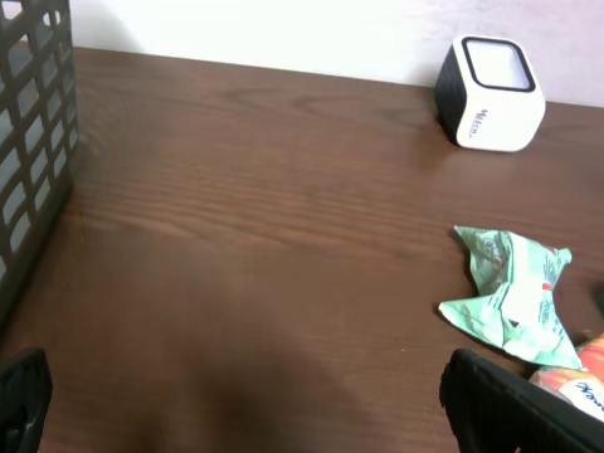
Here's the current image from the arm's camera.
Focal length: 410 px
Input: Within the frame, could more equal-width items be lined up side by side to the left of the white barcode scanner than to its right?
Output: Yes.
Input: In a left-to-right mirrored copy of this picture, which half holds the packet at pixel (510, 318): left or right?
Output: Left.
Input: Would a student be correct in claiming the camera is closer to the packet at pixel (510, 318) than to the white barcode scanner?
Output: Yes.
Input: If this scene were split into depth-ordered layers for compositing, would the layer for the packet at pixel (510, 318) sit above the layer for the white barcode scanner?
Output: Yes.
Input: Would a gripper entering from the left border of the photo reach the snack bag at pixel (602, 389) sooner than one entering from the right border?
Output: No.
